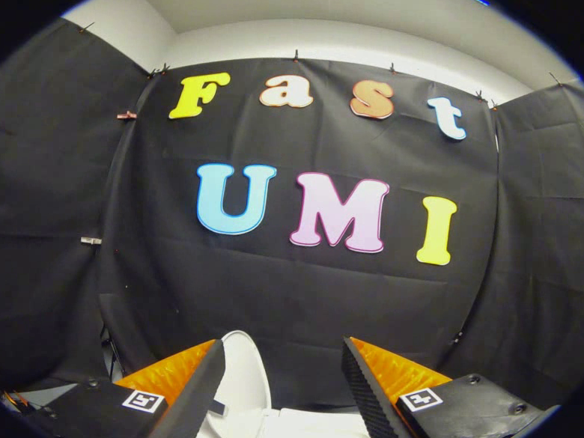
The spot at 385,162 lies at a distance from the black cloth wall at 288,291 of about 75.9 cm.
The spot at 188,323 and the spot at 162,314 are 15.7 cm apart.
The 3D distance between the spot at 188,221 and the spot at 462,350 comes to 154.9 cm.
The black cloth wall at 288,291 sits 96.1 cm from the camera.
